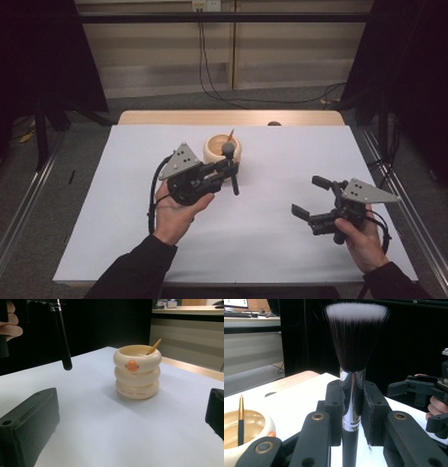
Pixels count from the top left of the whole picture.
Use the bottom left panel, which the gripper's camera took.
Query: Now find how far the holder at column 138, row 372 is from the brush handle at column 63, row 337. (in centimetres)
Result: 15.5 cm
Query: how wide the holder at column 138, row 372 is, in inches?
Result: 3.7 in
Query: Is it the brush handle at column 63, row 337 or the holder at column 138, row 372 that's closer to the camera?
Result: The brush handle
